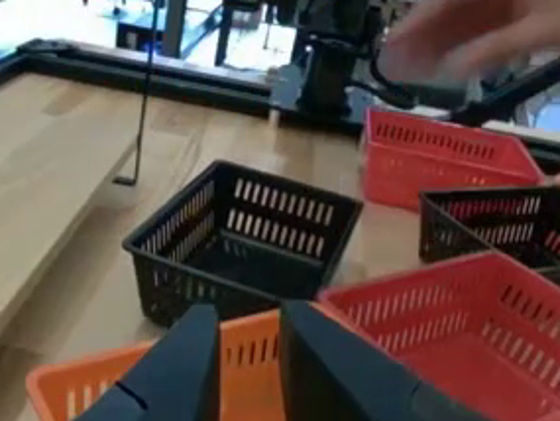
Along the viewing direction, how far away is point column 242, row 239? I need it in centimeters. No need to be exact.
50 cm, roughly.
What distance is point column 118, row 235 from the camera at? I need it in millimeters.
476 mm.
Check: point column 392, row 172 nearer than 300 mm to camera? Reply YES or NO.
NO.
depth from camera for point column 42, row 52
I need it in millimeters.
The depth is 780 mm.
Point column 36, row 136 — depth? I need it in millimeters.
Somewhere near 516 mm.
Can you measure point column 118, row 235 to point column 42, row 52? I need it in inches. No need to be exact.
That's roughly 16 in.
